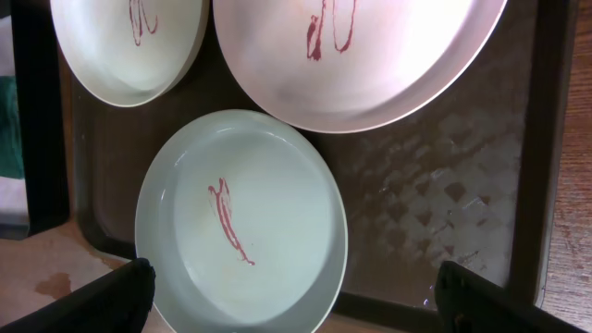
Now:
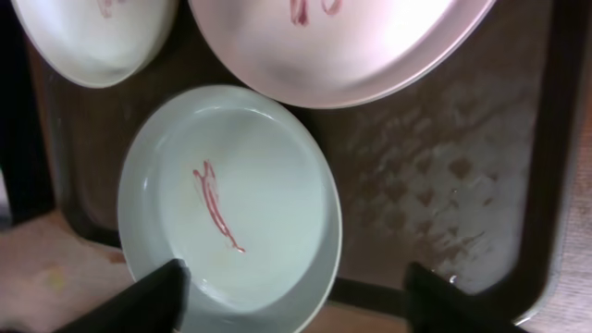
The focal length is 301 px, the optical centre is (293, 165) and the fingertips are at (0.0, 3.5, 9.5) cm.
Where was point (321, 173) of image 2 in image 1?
[329, 191]
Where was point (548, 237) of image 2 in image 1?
[534, 257]
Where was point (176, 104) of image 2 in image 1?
[196, 124]
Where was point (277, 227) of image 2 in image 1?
[285, 241]
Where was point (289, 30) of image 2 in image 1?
[304, 64]
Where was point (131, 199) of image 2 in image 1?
[148, 212]
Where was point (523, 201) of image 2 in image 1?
[512, 222]
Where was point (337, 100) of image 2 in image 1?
[346, 126]
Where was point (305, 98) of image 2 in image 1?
[317, 124]
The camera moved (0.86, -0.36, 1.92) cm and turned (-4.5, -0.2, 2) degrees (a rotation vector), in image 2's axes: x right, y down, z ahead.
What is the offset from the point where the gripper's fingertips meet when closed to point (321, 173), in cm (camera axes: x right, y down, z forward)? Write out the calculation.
Match in image 1: (329, 191)
Lens distortion: small
Corrected for the turn = (329, 191) rotated by (4.5, 0.2, -2) degrees = (330, 166)
Parallax in x = 330 − 321 = 9 px, too small to triangulate
Depth ≈ 19.9 cm
Right of the camera = (x − centre x) × depth / focal length = (321 − 293) × 19.9 / 301 = 1.9 cm
Down from the camera = (y − centre y) × depth / focal length = (173 − 165) × 19.9 / 301 = 0.5 cm
Offset = (right, down, depth) − fingertips = (1.9, 0.5, 19.9) − (0.0, 3.5, 9.5) = (1.9, -3.0, 10.4) cm
Would the fingertips close on that exact spot? no
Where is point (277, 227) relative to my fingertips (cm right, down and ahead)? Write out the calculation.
Match in image 1: (285, 241)
Lens distortion: small, but the shift is too small to rely on once the turn is undone
Depth ≈ 22.3 cm
Right of the camera = (x − centre x) × depth / focal length = (277 − 293) × 22.3 / 301 = -1.2 cm
Down from the camera = (y − centre y) × depth / focal length = (227 − 165) × 22.3 / 301 = 4.6 cm
Offset = (right, down, depth) − fingertips = (-1.2, 4.6, 22.3) − (0.0, 3.5, 9.5) = (-1.2, 1.1, 12.8) cm
Would the fingertips close on that exact spot? no
